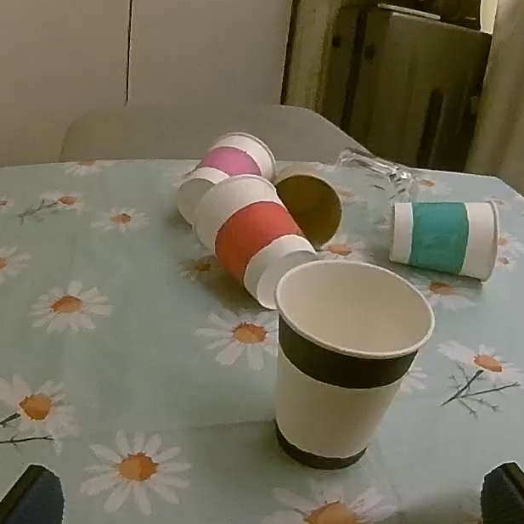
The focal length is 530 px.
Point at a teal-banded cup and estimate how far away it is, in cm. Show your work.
Pixel: (443, 239)
Endpoints: (442, 273), (447, 201)
Size in pixels = sqrt((447 - 442)^2 + (273 - 201)^2) = 72 px
Physical size ≈ 6.3 cm
Distance from the camera = focal length * physical size / size in pixels = 530 * 6.3 / 72 = 46.4 cm
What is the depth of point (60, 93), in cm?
140.6
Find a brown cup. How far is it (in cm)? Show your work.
Pixel: (312, 199)
Endpoints: (289, 164), (333, 234)
Size in pixels = sqrt((333 - 289)^2 + (234 - 164)^2) = 83 px
Physical size ≈ 7.2 cm
Distance from the camera = focal length * physical size / size in pixels = 530 * 7.2 / 83 = 46.0 cm
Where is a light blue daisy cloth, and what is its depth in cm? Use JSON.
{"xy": [19, 335], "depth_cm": 32.6}
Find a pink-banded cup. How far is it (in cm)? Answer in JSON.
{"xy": [231, 160], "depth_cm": 46.4}
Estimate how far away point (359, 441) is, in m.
0.26
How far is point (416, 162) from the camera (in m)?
1.29
